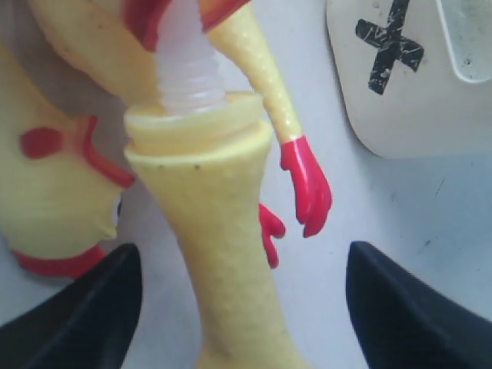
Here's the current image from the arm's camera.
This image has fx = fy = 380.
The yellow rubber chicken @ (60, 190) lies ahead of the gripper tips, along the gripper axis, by 3.8 centimeters.
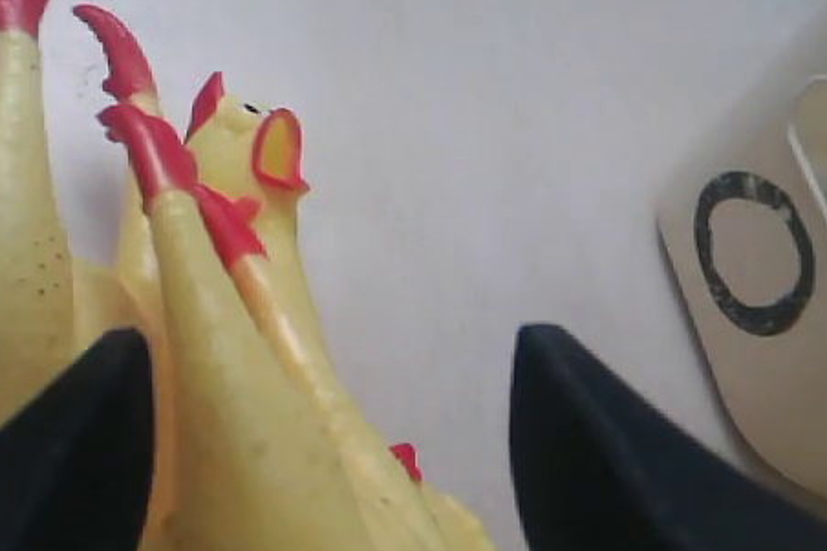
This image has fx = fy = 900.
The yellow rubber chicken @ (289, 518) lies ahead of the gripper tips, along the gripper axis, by 2.5 centimeters.
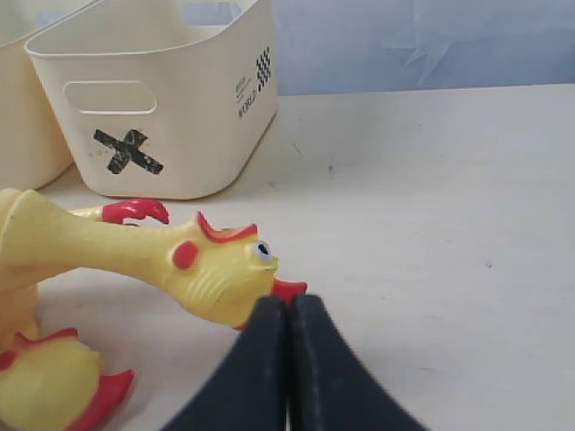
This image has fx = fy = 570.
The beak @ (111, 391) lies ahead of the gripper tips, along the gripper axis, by 16.9 centimeters.
